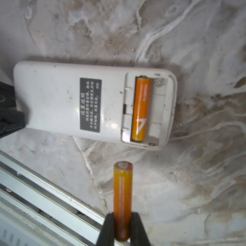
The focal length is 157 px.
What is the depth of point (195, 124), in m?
0.122
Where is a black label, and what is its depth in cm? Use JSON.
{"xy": [90, 105], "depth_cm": 11.8}
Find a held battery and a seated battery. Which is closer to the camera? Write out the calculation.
Held battery: pixel (123, 187), depth ≈ 8.0 cm
Seated battery: pixel (140, 109), depth ≈ 10.9 cm
Comparison: 8.0 < 10.9
Closer: held battery
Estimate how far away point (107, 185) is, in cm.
15.6
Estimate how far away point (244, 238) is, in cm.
13.6
